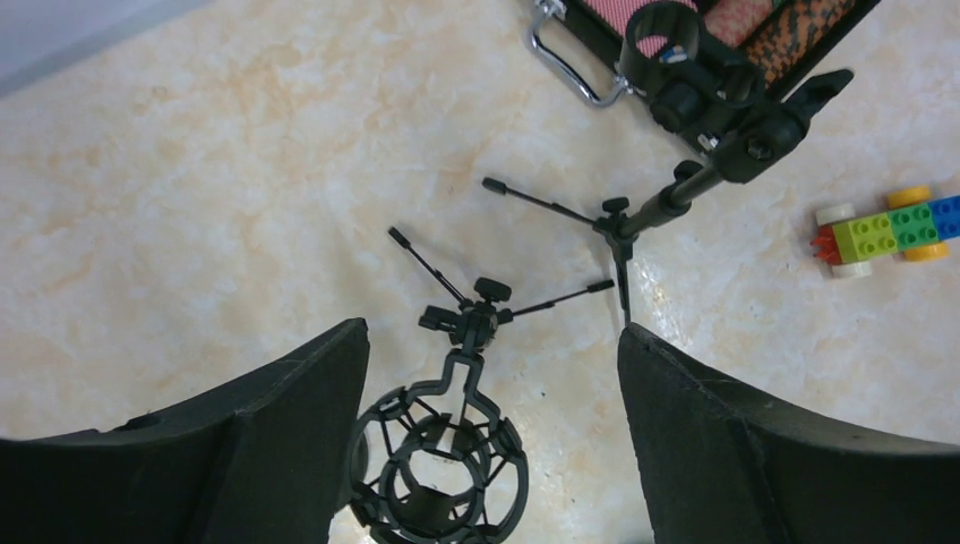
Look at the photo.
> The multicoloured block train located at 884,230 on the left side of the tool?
No
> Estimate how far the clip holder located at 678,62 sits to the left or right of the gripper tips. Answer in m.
Right by 0.069 meters
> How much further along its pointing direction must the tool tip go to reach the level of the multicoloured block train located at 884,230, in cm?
Roughly 18.9 centimeters
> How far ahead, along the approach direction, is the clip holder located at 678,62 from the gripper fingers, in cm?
Roughly 9.1 centimeters
